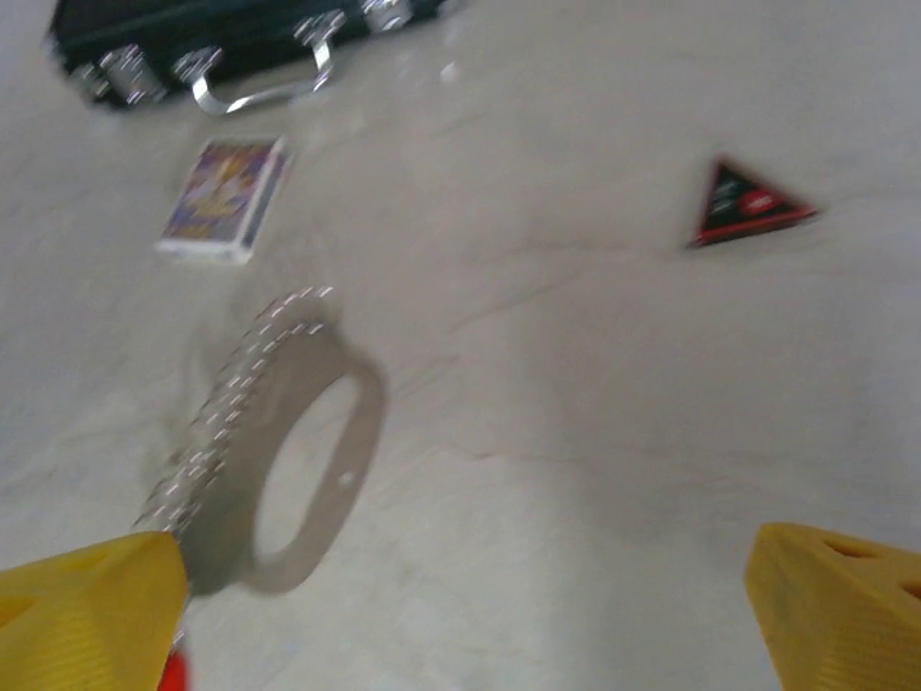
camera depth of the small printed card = 36.1 cm.
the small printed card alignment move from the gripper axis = 14.5 cm left, 0.6 cm up.
